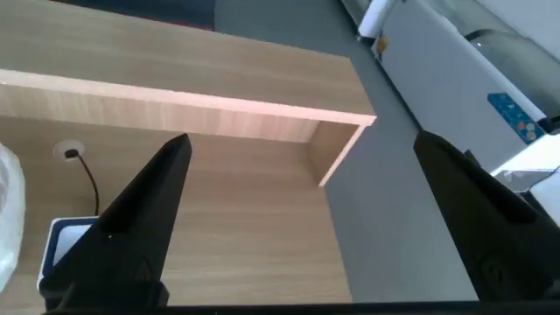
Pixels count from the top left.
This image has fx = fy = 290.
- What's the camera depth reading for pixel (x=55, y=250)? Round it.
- 44 cm.
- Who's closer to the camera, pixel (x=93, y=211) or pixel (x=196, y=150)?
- Pixel (x=93, y=211).
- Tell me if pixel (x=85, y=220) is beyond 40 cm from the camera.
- Yes.
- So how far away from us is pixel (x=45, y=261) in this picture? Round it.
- 43 cm.
